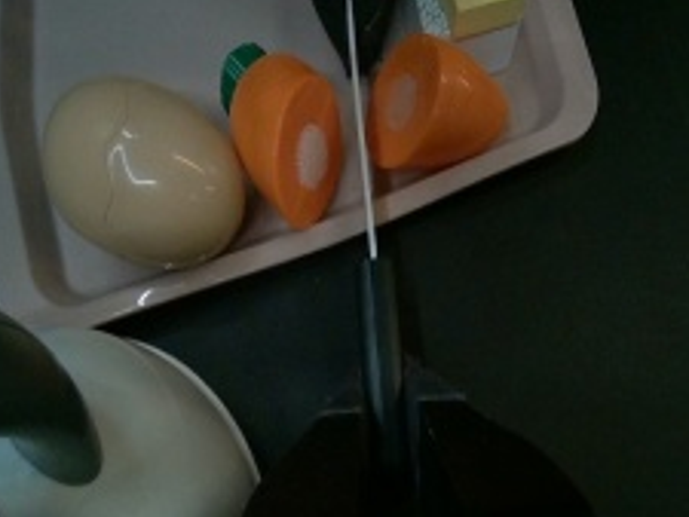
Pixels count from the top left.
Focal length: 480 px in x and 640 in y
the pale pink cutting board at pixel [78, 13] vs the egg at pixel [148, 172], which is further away pale pink cutting board
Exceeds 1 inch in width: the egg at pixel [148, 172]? Yes
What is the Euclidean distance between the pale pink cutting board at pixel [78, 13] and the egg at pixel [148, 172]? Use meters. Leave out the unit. 0.098
